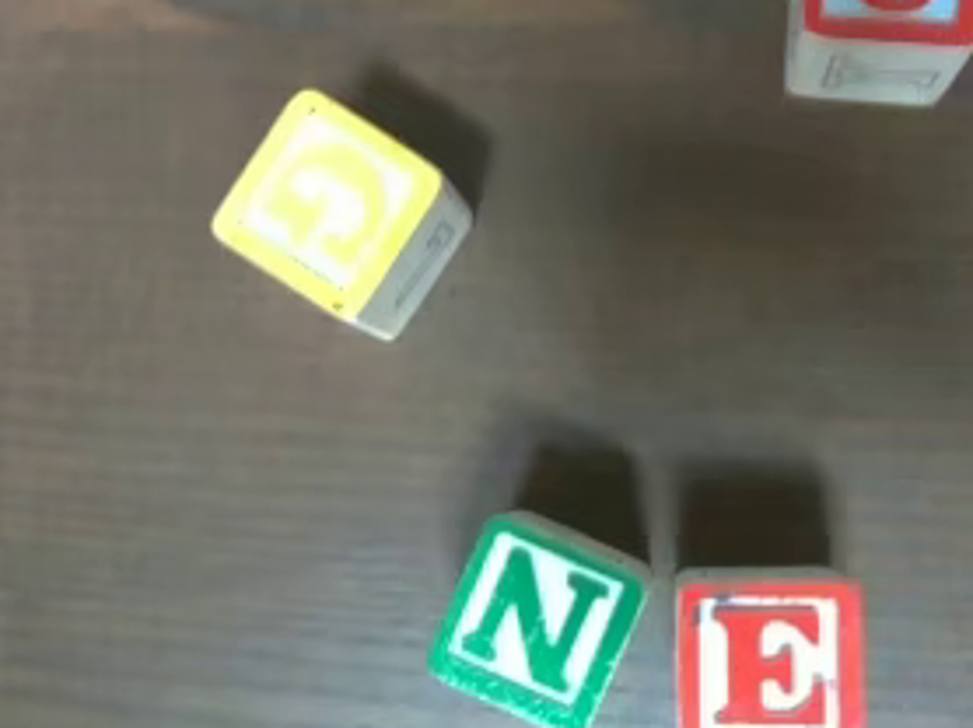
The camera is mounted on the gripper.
Tell me the width of the green cube at (547,600) in the real world. In centimetres, please.
My estimate is 3cm.
What's the depth of the green cube at (547,600) in this frame? In centimetres, please.
Close to 19cm.
Please report the distance between the lens and the yellow-faced cube at (348,215). In centimetres, please.
The camera is 19cm from the yellow-faced cube at (348,215).
